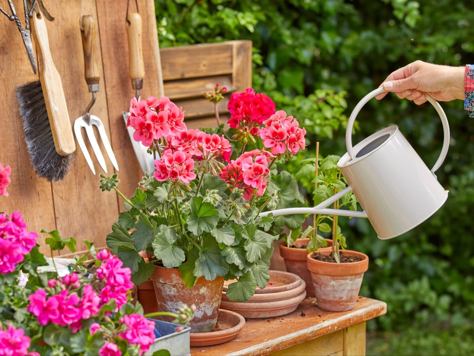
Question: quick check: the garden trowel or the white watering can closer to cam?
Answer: white watering can

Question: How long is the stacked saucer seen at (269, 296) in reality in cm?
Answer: 15

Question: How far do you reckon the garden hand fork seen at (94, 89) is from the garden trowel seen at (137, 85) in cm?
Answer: 10

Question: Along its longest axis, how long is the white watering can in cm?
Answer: 32

